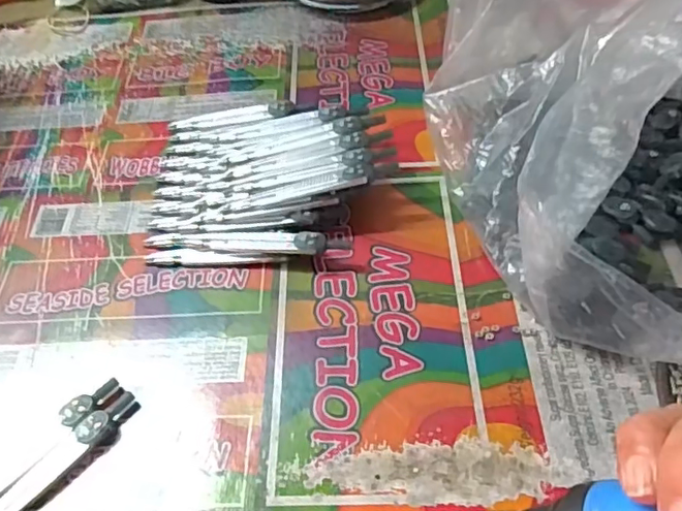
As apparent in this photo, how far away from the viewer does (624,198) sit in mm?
372

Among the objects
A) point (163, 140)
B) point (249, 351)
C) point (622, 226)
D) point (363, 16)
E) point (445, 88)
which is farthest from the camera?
point (363, 16)

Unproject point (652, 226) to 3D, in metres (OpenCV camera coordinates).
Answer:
(0.185, -0.016, 0.363)

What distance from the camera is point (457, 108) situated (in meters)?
0.401

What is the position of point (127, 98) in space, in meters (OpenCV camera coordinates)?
(-0.173, -0.126, 0.489)

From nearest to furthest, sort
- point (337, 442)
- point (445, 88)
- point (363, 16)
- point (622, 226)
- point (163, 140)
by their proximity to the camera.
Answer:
point (337, 442)
point (622, 226)
point (445, 88)
point (163, 140)
point (363, 16)

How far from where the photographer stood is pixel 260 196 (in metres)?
0.376

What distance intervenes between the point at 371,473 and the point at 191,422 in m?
0.096

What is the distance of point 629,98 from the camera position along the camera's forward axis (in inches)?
13.32

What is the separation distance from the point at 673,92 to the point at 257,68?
12.04 inches

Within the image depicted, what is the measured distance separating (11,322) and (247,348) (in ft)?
0.485

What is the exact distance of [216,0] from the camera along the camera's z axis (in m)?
0.574

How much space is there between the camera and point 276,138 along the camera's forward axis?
0.406m

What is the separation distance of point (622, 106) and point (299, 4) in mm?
319

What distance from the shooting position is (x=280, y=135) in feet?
1.336

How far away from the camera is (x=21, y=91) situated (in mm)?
500

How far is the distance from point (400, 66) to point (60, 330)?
1.066 feet

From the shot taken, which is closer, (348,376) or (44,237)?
(348,376)

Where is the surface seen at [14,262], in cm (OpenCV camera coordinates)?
(-21.3, 0.5, 38.6)

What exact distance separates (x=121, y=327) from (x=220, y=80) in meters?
0.236

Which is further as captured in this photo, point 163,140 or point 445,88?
point 163,140

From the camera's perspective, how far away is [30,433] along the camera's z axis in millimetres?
298

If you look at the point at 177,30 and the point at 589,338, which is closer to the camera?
the point at 589,338
